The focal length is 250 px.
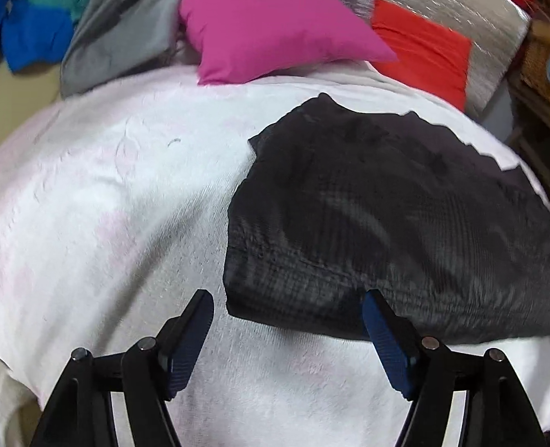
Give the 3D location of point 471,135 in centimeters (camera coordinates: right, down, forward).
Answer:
(45.3, -20.9, 42.7)

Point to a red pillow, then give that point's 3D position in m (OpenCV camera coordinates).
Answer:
(425, 49), at (0.496, -0.593, 0.584)

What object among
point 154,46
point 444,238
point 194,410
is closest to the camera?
point 194,410

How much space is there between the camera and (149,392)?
1.97 inches

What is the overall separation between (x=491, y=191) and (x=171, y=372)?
11.06 inches

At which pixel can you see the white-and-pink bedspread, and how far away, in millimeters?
(102, 213), 183 millimeters

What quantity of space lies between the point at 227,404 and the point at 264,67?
434 mm

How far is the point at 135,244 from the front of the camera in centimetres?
17.0

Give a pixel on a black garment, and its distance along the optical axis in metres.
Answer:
(400, 228), 0.141 metres

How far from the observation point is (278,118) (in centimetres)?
30.1

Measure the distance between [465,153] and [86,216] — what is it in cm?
45.3

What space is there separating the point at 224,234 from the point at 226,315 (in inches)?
2.38

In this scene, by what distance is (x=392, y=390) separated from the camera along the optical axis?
0.13 metres

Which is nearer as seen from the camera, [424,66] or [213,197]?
[213,197]

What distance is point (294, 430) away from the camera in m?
0.11

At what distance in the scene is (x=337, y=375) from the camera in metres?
0.14

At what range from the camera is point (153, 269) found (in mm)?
162

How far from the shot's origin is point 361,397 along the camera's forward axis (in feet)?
0.43

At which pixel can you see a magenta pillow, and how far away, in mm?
(269, 25), 322 mm

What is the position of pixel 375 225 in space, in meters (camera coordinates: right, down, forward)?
(0.060, 0.001, 0.141)

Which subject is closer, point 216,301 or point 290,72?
point 216,301
